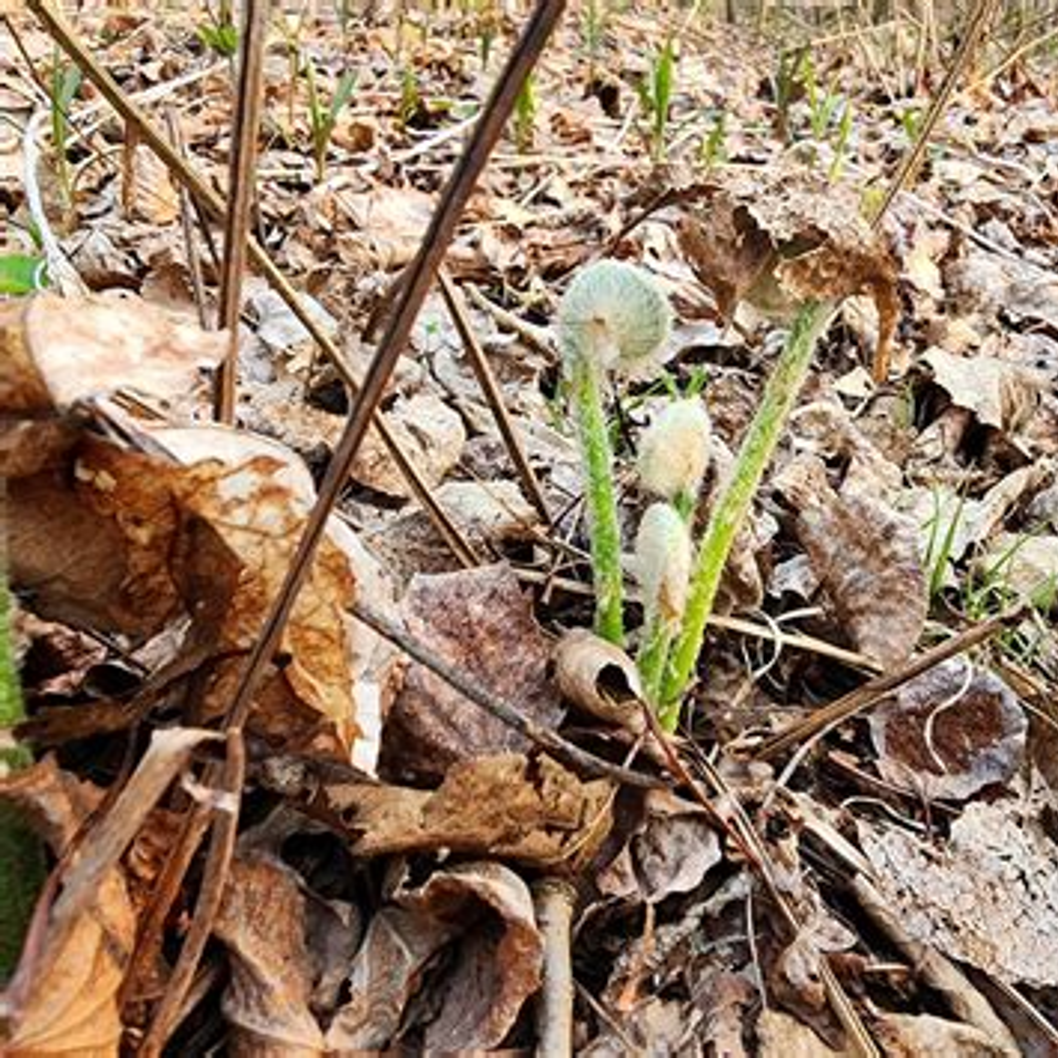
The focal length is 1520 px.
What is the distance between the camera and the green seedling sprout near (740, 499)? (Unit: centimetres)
34.6
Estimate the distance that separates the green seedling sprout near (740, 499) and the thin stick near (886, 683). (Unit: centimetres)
5.5
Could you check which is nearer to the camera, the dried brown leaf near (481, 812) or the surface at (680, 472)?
dried brown leaf near (481, 812)
